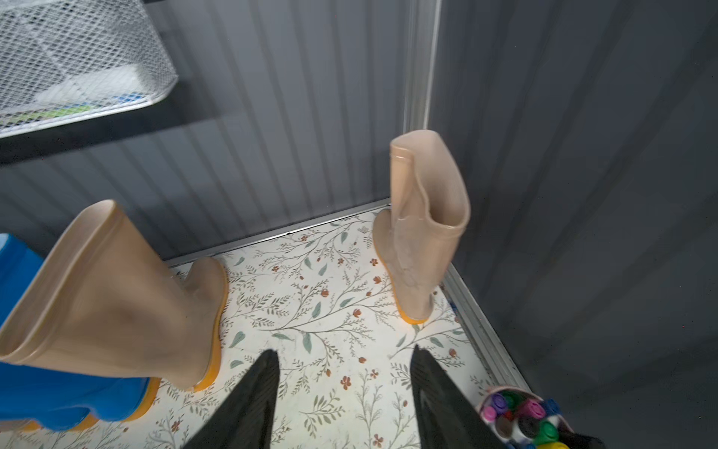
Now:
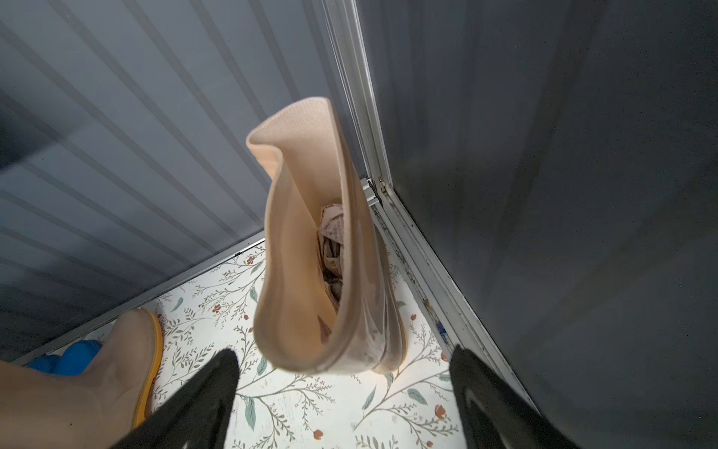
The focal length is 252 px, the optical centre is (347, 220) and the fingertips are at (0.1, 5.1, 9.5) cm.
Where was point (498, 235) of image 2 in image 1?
[501, 247]
